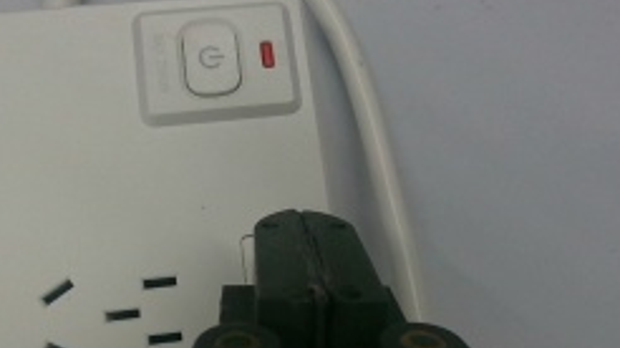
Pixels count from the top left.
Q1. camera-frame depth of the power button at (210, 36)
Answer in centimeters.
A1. approx. 13.2 cm

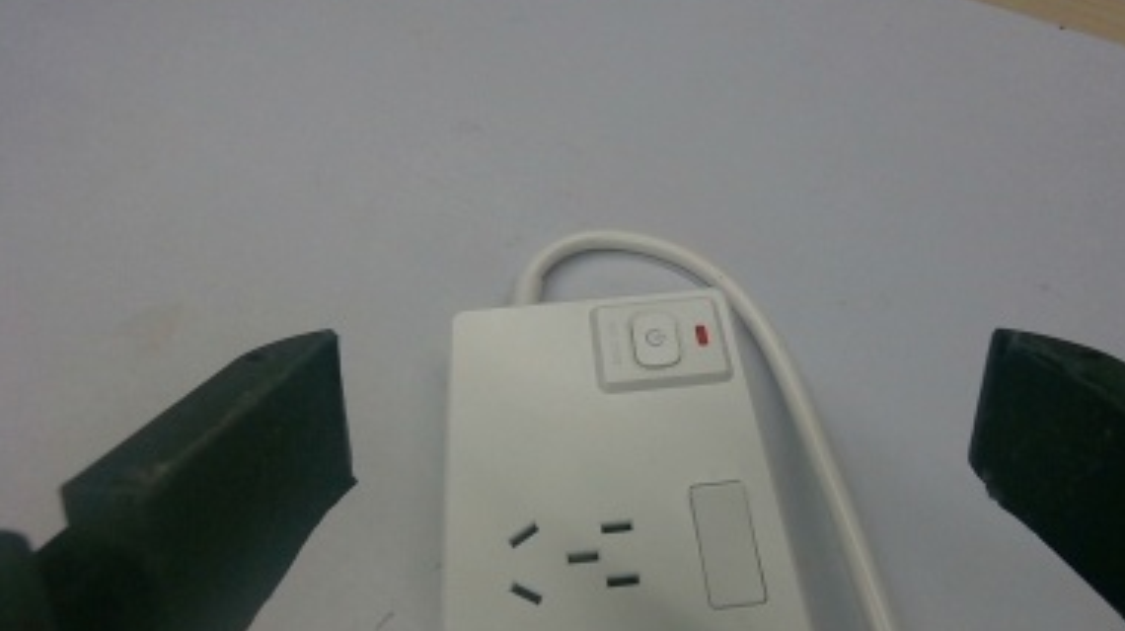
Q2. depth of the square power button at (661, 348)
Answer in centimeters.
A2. approx. 18.5 cm

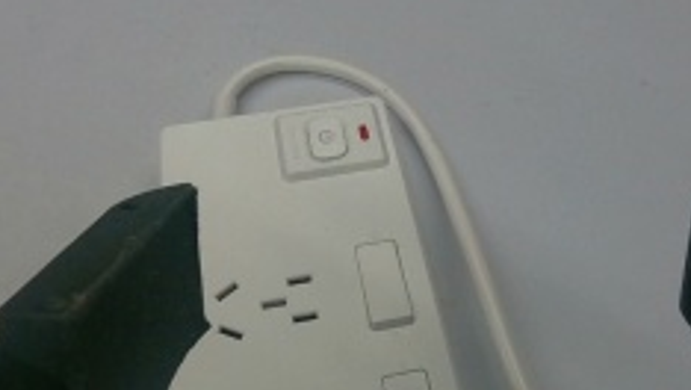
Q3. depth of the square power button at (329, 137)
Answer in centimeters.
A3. approx. 23.3 cm

